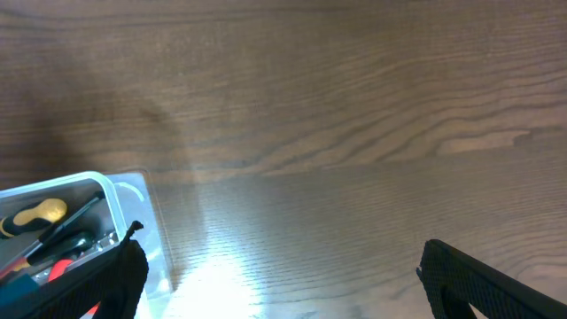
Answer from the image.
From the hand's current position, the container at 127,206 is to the left.
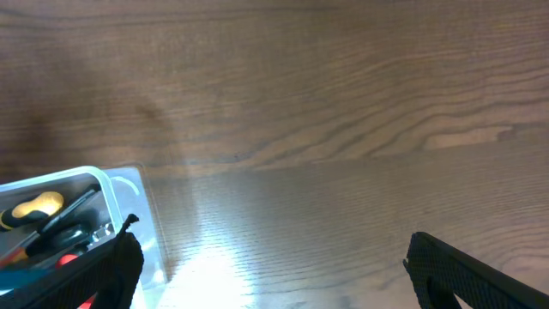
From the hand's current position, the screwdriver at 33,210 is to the left.
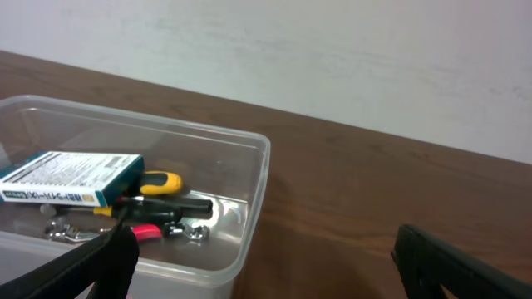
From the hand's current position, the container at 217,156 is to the left.
